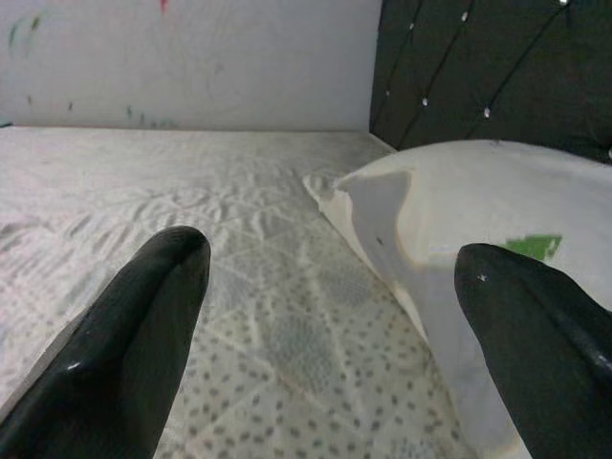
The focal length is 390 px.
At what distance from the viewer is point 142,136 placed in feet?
3.872

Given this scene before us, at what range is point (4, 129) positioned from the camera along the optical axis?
116.5cm

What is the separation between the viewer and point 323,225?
65.6cm

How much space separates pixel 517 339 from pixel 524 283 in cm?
1.1

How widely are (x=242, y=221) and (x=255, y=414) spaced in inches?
15.09

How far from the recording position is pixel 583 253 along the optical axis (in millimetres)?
272

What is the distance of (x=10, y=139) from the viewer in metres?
1.072

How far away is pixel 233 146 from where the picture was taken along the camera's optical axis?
110.8cm

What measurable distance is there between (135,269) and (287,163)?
922mm

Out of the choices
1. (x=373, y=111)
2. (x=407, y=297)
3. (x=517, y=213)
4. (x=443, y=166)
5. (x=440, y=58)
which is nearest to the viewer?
(x=517, y=213)

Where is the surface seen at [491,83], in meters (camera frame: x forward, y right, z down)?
(0.712, 0.331, -0.270)

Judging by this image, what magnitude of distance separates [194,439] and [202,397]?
0.038 meters

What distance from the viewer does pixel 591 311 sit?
67 millimetres

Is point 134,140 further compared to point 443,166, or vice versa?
point 134,140

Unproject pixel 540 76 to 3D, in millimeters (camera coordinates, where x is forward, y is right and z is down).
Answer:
(599, 356, -239)

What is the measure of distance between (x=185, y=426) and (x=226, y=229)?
0.359m

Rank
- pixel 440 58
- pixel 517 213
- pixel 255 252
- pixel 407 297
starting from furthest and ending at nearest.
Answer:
pixel 440 58 > pixel 255 252 > pixel 407 297 > pixel 517 213

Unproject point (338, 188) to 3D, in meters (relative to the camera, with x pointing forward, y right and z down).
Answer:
(0.627, 0.046, -0.067)

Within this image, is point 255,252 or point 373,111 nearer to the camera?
point 255,252

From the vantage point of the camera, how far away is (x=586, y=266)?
26.4 centimetres

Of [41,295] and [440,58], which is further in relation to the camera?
[440,58]

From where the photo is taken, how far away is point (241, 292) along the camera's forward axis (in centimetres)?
45.9

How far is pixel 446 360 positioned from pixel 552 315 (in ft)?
0.835
